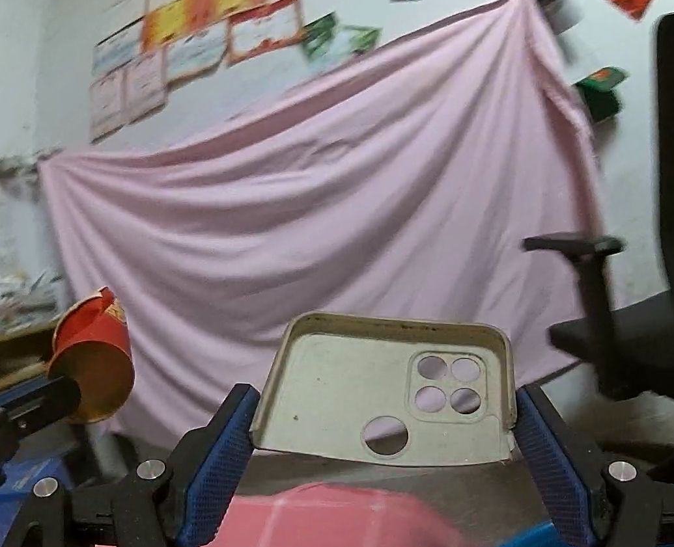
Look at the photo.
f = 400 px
- real distance the surface at 257,89 to the beige phone case at 385,391: 124 centimetres.
- the beige phone case at 385,391 camera distance: 11 centimetres.
- distance from camera to the surface at 196,503: 6 centimetres.
- nearer to lens (the surface at 295,242 / the surface at 441,456): The surface at 441,456.
- camera-to-surface at 260,47 distance: 114 centimetres.
- farther from viewpoint the surface at 257,89 vs the surface at 641,328: The surface at 257,89.
